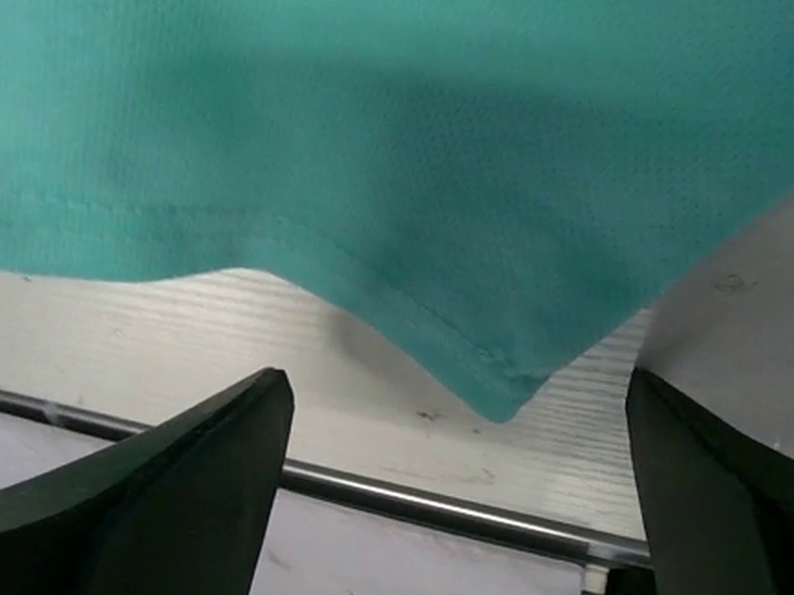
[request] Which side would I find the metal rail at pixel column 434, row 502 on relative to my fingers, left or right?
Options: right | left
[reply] left
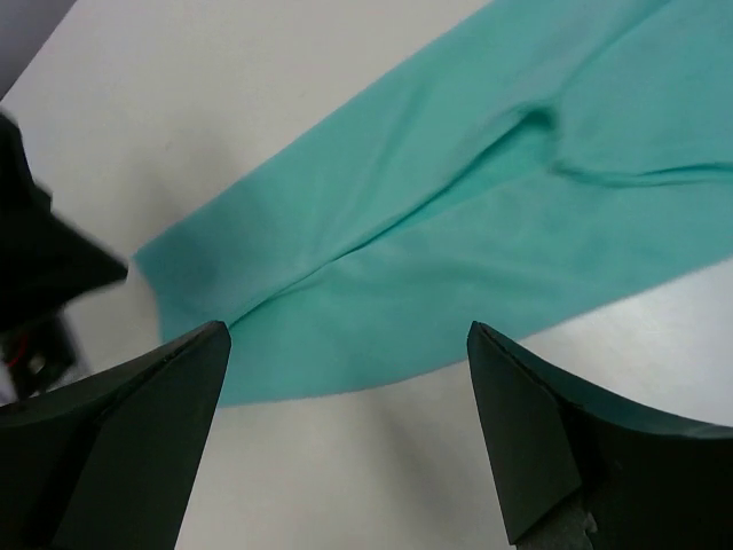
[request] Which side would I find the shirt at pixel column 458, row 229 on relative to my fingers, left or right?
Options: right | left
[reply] right
